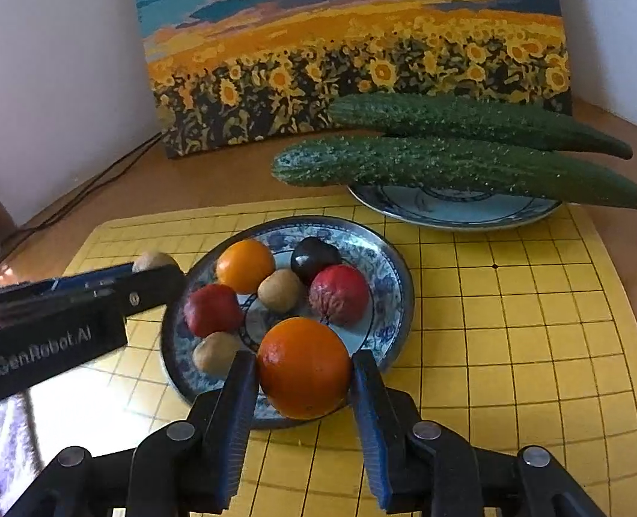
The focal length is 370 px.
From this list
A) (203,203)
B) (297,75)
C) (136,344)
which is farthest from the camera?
(297,75)

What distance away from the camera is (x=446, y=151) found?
211 mm

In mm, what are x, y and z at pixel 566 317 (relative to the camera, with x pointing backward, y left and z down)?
(-174, -141, 33)

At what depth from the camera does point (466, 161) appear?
0.206 meters

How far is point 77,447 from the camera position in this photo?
0.063m

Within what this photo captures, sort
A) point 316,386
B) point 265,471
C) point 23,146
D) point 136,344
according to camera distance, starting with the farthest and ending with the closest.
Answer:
point 23,146 → point 136,344 → point 265,471 → point 316,386

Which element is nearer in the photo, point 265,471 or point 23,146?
point 265,471

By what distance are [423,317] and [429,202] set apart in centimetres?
9.3

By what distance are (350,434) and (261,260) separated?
0.358 feet

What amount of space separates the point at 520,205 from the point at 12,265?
1.847 feet

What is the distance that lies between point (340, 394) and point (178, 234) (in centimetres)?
24.3

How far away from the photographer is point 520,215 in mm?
211

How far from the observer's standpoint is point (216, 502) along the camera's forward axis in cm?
6.1

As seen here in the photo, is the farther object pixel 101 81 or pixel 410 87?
pixel 101 81

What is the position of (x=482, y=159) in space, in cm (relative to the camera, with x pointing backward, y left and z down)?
(-20.2, -9.9, -6.0)

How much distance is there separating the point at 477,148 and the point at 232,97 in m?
0.293

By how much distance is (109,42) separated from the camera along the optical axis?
0.393 m

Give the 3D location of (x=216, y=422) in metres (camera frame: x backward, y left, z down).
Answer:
(-0.081, 0.025, 0.040)

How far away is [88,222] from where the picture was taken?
38.1 cm

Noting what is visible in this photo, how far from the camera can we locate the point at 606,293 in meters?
0.175

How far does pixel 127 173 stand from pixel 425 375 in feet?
1.501

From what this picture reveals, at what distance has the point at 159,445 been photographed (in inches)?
2.66

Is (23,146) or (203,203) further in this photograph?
(23,146)
